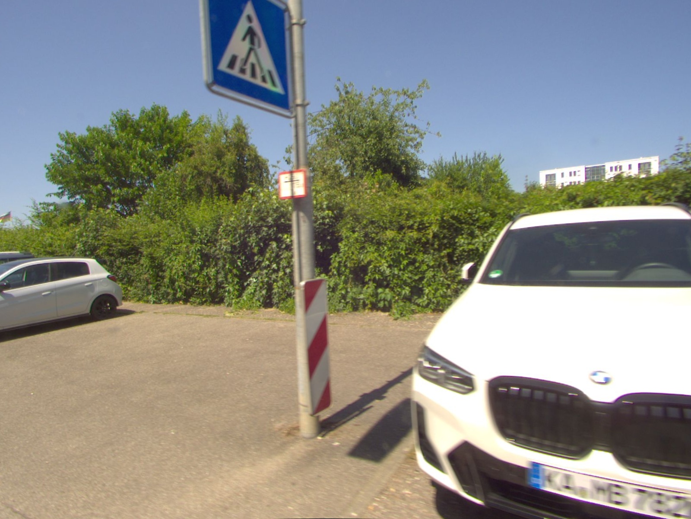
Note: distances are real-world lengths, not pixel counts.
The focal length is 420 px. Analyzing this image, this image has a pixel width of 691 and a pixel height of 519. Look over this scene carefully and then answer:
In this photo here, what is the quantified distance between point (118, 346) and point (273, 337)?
2.53 metres

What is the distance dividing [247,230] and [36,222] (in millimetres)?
12093

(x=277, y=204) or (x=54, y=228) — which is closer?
(x=277, y=204)

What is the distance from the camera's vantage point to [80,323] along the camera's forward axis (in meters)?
9.12

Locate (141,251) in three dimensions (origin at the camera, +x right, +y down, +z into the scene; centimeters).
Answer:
(-610, -23, 1238)

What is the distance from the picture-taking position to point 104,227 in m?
12.9

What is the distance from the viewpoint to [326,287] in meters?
3.41

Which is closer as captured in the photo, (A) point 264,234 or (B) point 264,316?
(B) point 264,316

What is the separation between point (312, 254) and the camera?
1026cm

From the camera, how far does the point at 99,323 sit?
8739mm

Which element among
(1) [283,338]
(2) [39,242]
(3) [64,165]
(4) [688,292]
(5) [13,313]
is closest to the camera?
(4) [688,292]

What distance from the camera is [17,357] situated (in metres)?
6.31

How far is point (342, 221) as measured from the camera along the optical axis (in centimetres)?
913

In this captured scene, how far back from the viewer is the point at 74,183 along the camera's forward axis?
71.8ft

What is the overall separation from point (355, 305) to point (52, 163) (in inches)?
786

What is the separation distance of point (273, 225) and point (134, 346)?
13.5 feet

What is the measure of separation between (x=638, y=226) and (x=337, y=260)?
6.76 m

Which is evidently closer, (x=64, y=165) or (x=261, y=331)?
(x=261, y=331)

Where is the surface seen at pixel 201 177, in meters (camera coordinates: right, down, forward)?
(-4.88, -2.66, 14.10)

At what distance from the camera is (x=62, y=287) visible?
8684 mm

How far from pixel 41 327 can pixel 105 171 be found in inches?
642

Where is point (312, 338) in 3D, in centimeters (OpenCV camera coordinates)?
(-53, 118, 657)

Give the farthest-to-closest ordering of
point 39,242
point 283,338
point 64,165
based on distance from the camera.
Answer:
point 64,165, point 39,242, point 283,338
